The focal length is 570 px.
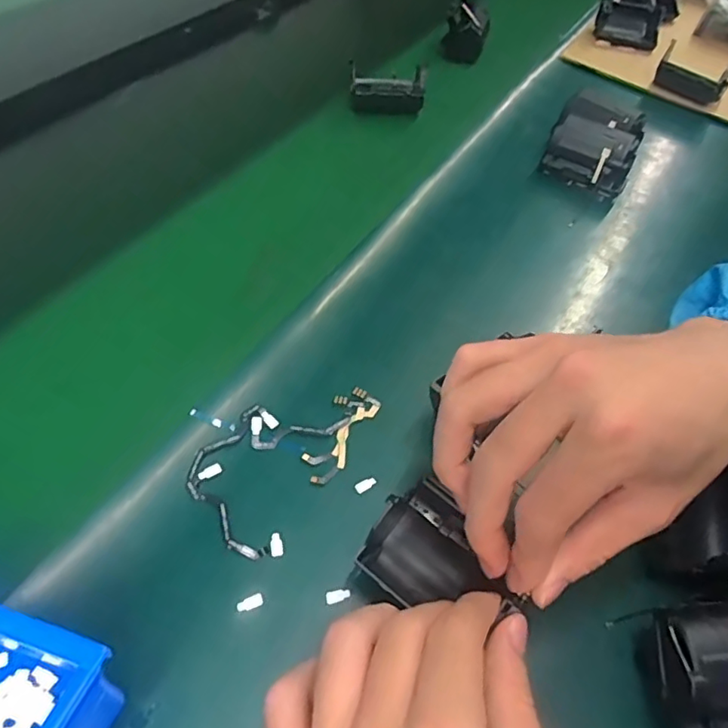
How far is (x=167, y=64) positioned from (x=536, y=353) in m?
0.537

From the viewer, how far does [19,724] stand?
230 millimetres

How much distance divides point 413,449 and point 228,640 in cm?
12.5

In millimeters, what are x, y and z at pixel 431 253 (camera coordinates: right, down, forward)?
(48, -78, 391)

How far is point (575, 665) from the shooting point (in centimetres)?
25.2

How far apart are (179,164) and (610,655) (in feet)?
1.975

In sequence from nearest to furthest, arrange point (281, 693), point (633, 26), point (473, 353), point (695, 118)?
point (281, 693) < point (473, 353) < point (695, 118) < point (633, 26)

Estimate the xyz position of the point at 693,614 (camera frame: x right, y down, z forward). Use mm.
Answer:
(141, 107, 232)

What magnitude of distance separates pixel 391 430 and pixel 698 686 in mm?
179

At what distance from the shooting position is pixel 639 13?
0.608 meters

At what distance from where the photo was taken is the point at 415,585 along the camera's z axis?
10.07 inches

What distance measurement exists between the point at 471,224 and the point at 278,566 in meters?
0.275

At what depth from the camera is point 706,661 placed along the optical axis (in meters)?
0.213

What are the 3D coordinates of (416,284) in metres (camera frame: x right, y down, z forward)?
(0.036, -0.053, 0.375)

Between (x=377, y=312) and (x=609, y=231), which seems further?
(x=609, y=231)

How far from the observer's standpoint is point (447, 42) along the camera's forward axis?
0.574 m

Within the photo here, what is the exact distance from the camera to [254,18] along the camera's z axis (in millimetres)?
618

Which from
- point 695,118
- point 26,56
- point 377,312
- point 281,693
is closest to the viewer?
point 281,693

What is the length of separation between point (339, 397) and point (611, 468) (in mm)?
171

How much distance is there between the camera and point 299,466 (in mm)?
300

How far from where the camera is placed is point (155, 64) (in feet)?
1.901

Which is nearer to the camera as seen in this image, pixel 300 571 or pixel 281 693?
pixel 281 693
